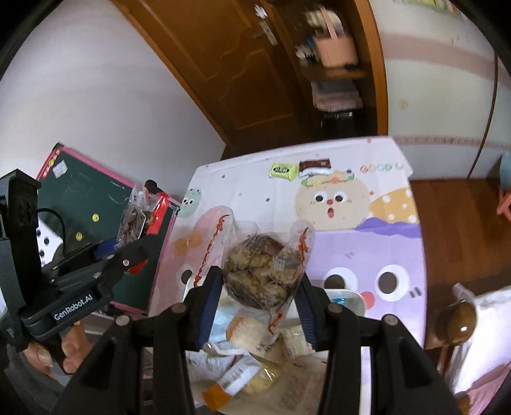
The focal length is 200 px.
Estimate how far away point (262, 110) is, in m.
1.431
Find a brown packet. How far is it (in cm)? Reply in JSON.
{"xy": [315, 166], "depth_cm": 45.4}
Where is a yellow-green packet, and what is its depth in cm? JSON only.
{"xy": [282, 170], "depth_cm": 49.3}
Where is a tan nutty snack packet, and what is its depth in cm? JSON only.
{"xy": [260, 271], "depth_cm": 10.2}
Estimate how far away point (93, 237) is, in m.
0.565
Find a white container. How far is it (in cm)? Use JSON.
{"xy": [351, 295], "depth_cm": 25.4}
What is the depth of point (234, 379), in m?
0.249
